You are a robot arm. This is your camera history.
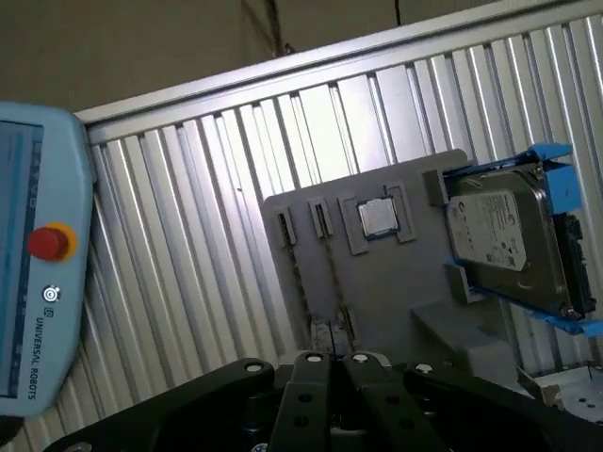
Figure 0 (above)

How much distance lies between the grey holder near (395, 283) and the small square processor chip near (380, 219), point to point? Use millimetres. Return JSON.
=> {"value_mm": 68}
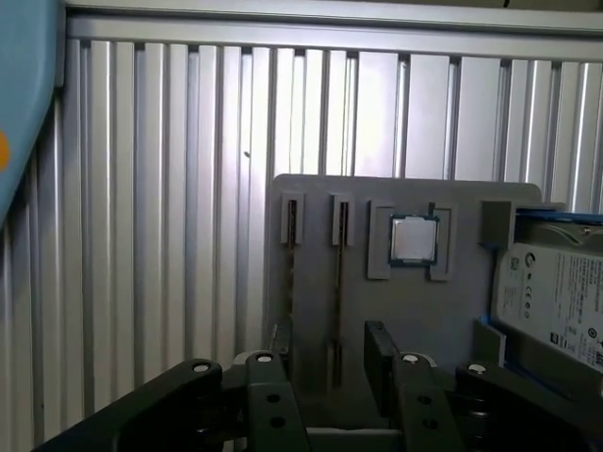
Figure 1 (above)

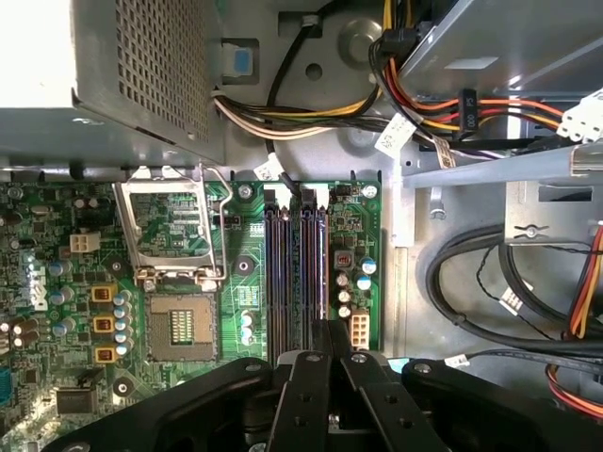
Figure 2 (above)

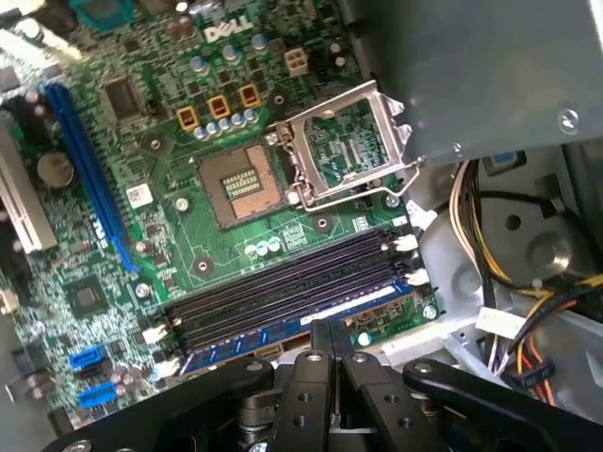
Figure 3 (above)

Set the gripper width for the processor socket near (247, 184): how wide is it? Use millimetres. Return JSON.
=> {"value_mm": 39}
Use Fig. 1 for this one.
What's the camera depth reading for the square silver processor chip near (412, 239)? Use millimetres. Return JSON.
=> {"value_mm": 271}
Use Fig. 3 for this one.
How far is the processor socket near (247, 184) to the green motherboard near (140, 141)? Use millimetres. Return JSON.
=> {"value_mm": 65}
